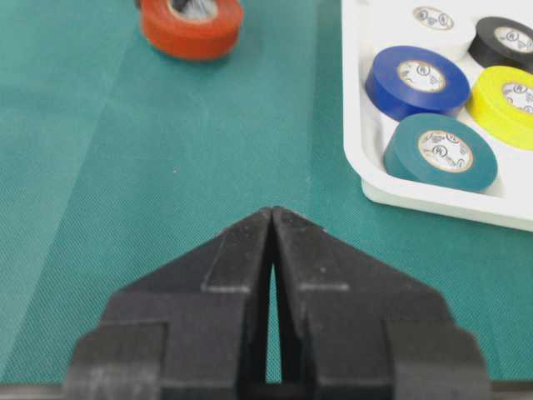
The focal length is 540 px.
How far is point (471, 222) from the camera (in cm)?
32.3
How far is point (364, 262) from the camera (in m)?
0.107
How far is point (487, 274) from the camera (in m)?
0.302
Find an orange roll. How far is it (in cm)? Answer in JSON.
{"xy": [192, 26], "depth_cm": 37.7}
